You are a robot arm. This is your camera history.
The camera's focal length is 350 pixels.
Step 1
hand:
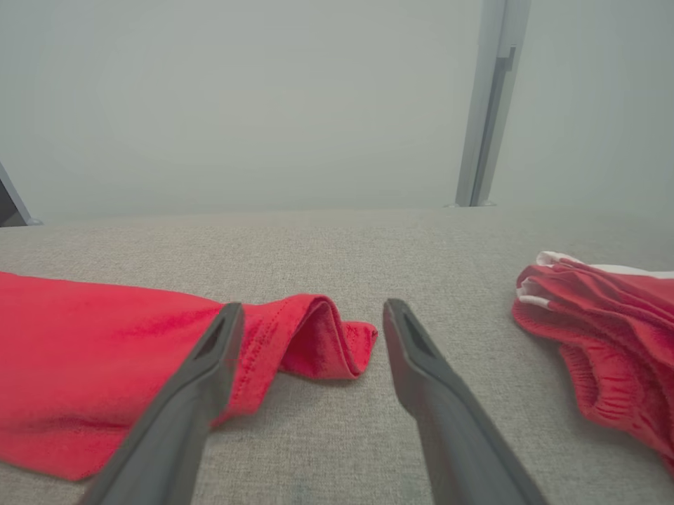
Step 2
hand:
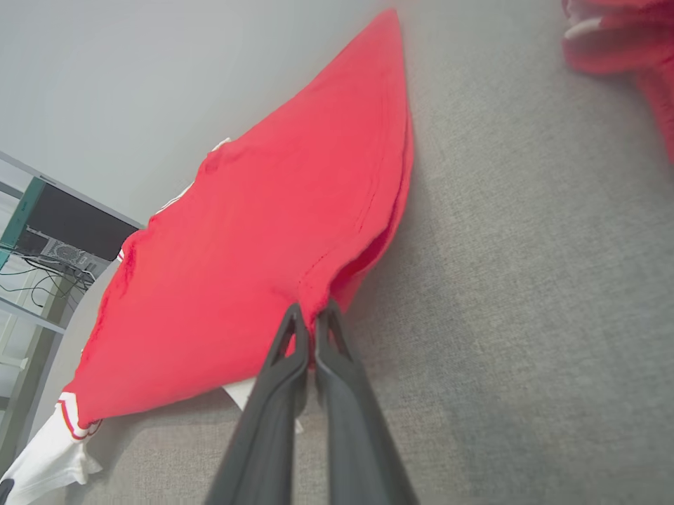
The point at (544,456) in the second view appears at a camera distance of 11.3 centimetres.
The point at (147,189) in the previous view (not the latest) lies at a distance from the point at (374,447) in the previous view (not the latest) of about 72.8 centimetres.
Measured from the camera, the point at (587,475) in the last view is 10.6 centimetres away.
